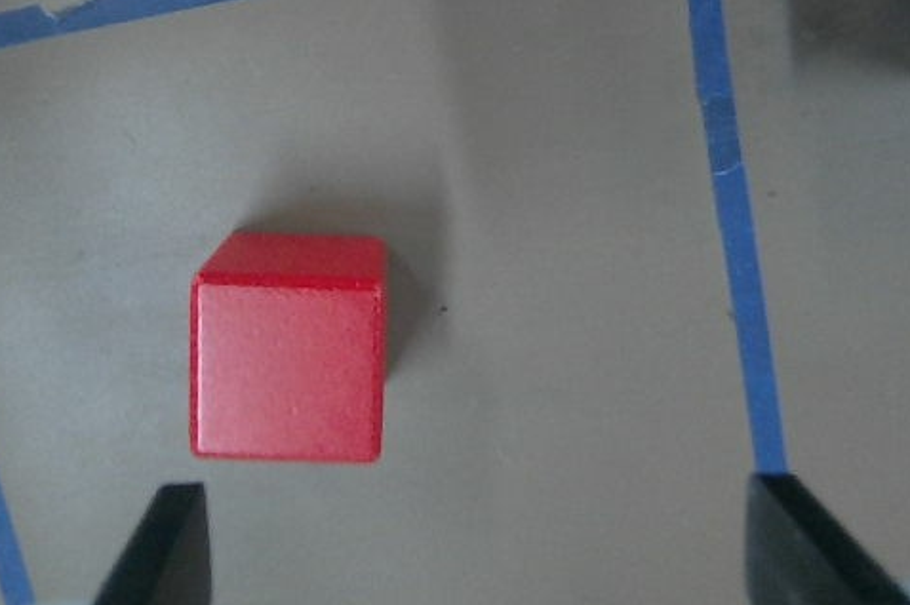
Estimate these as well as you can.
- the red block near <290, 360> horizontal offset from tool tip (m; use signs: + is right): -0.04
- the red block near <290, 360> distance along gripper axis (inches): 3
